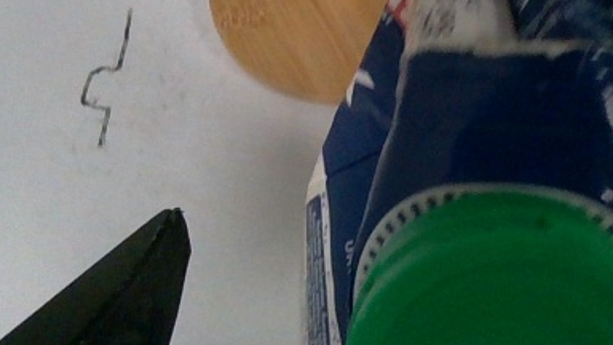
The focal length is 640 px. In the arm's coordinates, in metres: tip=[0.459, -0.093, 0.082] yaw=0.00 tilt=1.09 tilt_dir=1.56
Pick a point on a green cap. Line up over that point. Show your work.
Green cap: pixel (514, 336)
Going straight down, the gripper lands at: (434, 216)
Offset right in the image ~ 0.001 m
Offset up in the image ~ -0.027 m
Image right, in the arm's axes = (cos(yaw), sin(yaw)) = (cos(0.00), sin(0.00)) = (1.000, 0.000)
Image up, in the arm's axes = (-sin(yaw), cos(yaw)) = (0.000, 1.000)
Move = offset right * image right + offset up * image up = 0.001 * (1.000, 0.000) + (-0.027) * (0.000, 1.000) = (0.001, -0.027) m
New position = tip + move = (0.459, -0.093) + (0.001, -0.027) = (0.460, -0.120) m
Length of the move = sqrt(0.001**2 + (-0.027)**2) = 0.027 m
Lined up already (within 0.02 m)? 0.027 >= 0.02, so no
